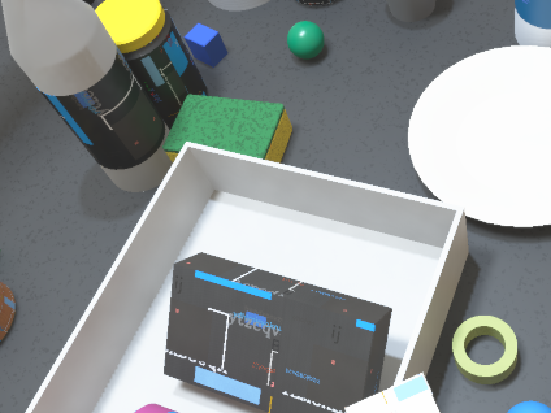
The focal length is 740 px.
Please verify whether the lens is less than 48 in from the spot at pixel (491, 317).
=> yes
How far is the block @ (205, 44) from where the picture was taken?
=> 31.6 in.
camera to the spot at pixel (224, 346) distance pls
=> It's 22.9 in away.
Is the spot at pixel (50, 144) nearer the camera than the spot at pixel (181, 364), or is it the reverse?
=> The spot at pixel (181, 364) is nearer the lens.
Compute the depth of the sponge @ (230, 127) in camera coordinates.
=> It's about 28.5 in away.
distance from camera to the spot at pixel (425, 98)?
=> The depth is 27.8 in.
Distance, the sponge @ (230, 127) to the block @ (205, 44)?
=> I get 5.1 in.
